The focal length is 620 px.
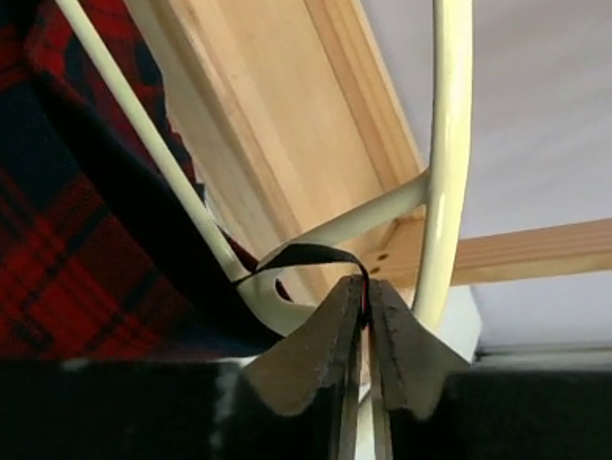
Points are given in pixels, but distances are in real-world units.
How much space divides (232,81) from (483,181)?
38.0cm

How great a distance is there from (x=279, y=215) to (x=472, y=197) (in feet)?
1.274

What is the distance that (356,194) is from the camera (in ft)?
1.909

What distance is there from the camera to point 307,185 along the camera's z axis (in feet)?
1.704

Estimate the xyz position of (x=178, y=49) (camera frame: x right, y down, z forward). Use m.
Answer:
(-0.076, -0.108, 0.370)

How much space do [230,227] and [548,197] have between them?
423 mm

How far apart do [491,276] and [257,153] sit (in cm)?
21.4

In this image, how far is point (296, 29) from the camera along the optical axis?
0.529 metres

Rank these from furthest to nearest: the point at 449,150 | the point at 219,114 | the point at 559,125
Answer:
the point at 559,125 → the point at 219,114 → the point at 449,150

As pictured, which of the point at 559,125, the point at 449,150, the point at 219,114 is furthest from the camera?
the point at 559,125

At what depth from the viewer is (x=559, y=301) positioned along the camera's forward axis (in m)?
0.769

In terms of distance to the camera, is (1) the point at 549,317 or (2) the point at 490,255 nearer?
(2) the point at 490,255

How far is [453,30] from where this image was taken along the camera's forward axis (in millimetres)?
110

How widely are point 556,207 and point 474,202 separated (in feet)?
0.317

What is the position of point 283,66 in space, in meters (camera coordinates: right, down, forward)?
(-0.018, -0.136, 0.509)

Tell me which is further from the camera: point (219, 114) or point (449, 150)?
point (219, 114)

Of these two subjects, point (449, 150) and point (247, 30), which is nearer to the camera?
point (449, 150)

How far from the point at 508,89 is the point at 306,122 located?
0.832 ft

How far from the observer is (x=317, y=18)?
0.547 metres

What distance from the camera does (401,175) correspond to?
615 millimetres

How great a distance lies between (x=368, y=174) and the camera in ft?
1.990

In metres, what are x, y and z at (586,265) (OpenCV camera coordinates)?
(0.208, 0.027, 0.442)

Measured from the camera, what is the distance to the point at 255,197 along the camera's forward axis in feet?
1.362
